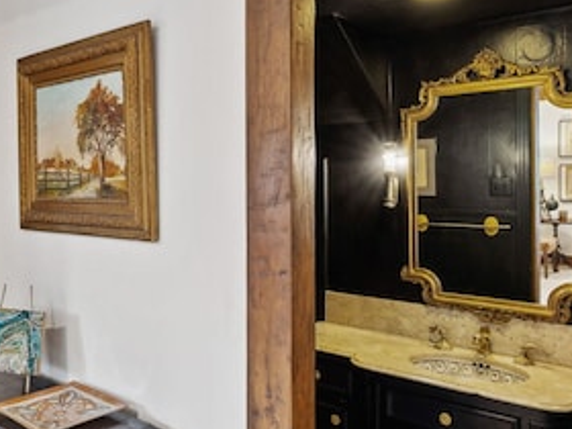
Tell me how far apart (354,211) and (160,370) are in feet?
5.34

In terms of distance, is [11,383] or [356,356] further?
[356,356]

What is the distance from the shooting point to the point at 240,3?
1.69 metres

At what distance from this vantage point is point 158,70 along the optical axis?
73.8 inches

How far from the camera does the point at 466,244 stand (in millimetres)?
2925

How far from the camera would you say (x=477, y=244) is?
2.90 m

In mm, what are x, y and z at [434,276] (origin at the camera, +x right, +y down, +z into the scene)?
(689, 298, 3016)

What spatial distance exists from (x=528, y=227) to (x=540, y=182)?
0.20 metres

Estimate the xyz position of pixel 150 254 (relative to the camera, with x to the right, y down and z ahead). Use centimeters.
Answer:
(-46, 13, 192)

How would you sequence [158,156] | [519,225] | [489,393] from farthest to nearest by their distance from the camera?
[519,225] → [489,393] → [158,156]

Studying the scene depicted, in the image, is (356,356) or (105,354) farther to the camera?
(356,356)

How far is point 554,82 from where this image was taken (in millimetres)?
2673

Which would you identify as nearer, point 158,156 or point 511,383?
point 158,156

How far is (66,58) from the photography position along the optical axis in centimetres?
210

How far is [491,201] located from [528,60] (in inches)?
24.7

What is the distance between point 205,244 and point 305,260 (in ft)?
1.10

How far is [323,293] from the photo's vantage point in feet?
11.1

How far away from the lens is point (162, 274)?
1.90 m

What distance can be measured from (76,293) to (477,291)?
1807 millimetres

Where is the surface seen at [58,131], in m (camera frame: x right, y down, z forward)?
(-0.89, -0.32, 2.19)

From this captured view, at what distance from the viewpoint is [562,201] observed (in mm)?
2692

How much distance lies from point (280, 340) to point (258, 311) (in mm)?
101

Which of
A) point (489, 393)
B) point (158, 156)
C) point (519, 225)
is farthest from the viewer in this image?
point (519, 225)
